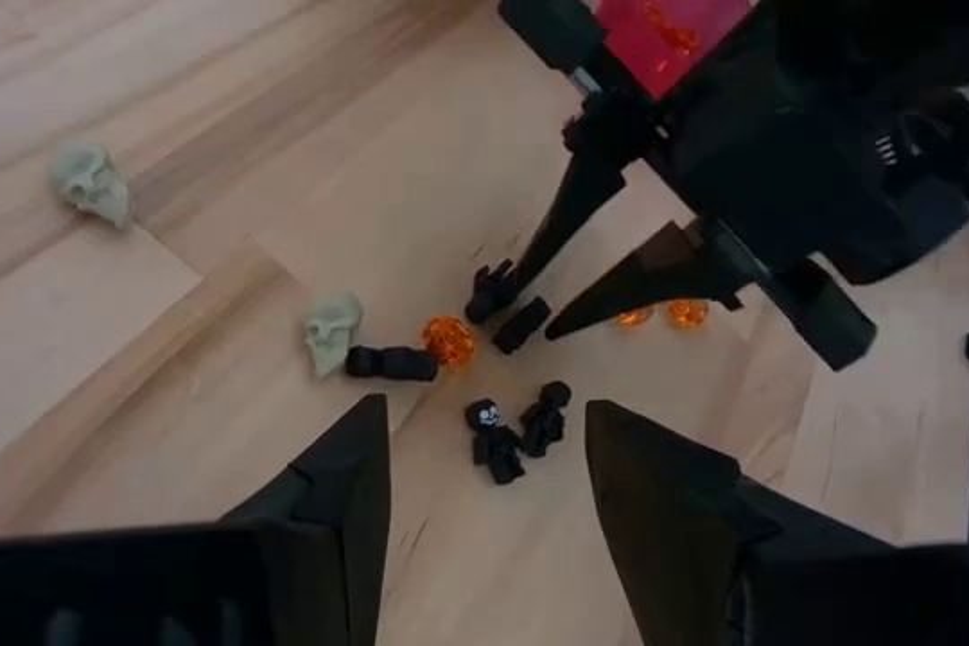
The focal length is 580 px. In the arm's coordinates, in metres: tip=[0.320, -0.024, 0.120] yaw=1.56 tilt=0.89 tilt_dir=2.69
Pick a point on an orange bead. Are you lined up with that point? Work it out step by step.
Orange bead: pixel (449, 341)
Where the gripper would land if lowered straight down: (334, 510)
Error right in the image ≈ 0.037 m
Error up in the image ≈ 0.067 m
Image right, in the arm's axes = (cos(yaw), sin(yaw)) = (cos(1.56), sin(1.56)) = (0.011, 1.000)
Image up, in the arm's axes = (-sin(yaw), cos(yaw)) = (-1.000, 0.011)
Move = error right * image right + error up * image up = 0.037 * (0.011, 1.000) + 0.067 * (-1.000, 0.011) = (-0.067, 0.038) m
Target = tip + move = (0.320, -0.024) + (-0.067, 0.038) = (0.253, 0.014) m
Length of the move = sqrt((-0.067)^2 + 0.038^2) = 0.077 m
Lined up (within 0.02 m)? 0.077 >= 0.02, so no
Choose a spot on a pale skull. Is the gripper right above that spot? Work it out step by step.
Pale skull: pixel (87, 180)
Where the gripper would land if lowered straight down: (334, 510)
Error right in the image ≈ -0.100 m
Error up in the image ≈ 0.099 m
Image right, in the arm's axes = (cos(yaw), sin(yaw)) = (cos(1.56), sin(1.56)) = (0.011, 1.000)
Image up, in the arm's axes = (-sin(yaw), cos(yaw)) = (-1.000, 0.011)
Move = error right * image right + error up * image up = -0.100 * (0.011, 1.000) + 0.099 * (-1.000, 0.011) = (-0.100, -0.099) m
Target = tip + move = (0.320, -0.024) + (-0.100, -0.099) = (0.220, -0.123) m
Length of the move = sqrt((-0.100)^2 + (-0.099)^2) = 0.141 m
Lined up (within 0.02 m)? 0.141 >= 0.02, so no
